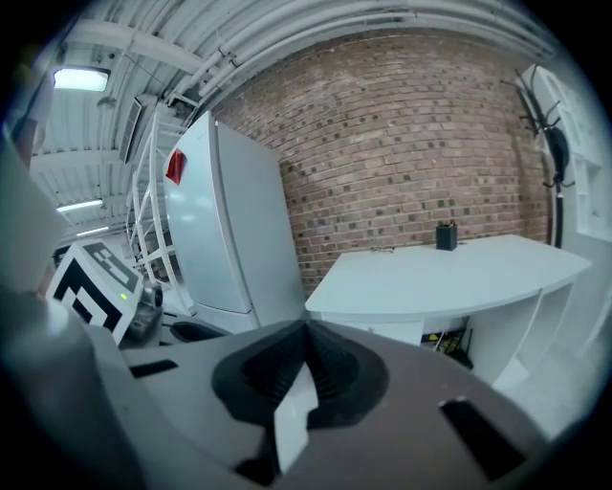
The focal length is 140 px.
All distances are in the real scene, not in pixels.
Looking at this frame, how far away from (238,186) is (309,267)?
0.721 meters

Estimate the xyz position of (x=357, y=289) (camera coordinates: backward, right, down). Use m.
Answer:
(-0.453, 0.163, 0.143)

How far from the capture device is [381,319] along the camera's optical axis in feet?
1.239

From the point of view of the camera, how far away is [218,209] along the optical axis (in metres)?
0.453

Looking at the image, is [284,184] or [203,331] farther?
[284,184]

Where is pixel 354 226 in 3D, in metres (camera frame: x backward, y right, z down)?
(-0.877, 0.291, -0.125)

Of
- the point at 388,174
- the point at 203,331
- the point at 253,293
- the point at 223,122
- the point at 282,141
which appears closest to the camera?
the point at 203,331

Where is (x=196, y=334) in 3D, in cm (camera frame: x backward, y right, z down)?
(-12.6, -12.7, 10.1)

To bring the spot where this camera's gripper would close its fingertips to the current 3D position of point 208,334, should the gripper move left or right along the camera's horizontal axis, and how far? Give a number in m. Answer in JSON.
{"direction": "left", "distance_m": 0.114}

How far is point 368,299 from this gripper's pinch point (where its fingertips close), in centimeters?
34.6

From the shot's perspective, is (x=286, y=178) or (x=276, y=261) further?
(x=286, y=178)

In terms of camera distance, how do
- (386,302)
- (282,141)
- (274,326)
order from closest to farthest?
(274,326) → (386,302) → (282,141)

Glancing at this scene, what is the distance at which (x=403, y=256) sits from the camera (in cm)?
63.5

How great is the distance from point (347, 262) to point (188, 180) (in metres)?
0.830

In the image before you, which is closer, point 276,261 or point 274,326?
point 274,326

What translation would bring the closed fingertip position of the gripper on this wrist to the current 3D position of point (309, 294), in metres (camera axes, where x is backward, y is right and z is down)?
(-1.009, 0.019, 0.329)

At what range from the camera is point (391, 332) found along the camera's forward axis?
1.222 ft

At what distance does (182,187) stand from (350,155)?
91.6cm

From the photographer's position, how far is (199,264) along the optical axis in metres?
0.553

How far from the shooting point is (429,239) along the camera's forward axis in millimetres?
717

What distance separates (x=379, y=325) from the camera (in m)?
0.384

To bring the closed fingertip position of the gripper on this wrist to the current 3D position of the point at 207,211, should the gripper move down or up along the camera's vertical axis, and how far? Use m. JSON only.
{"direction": "up", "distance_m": 0.182}

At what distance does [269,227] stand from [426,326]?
1.196m

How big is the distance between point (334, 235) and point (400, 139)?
0.731 m

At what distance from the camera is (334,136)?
785 mm

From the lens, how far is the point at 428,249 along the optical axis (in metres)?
0.645

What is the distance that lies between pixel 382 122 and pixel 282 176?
0.749m
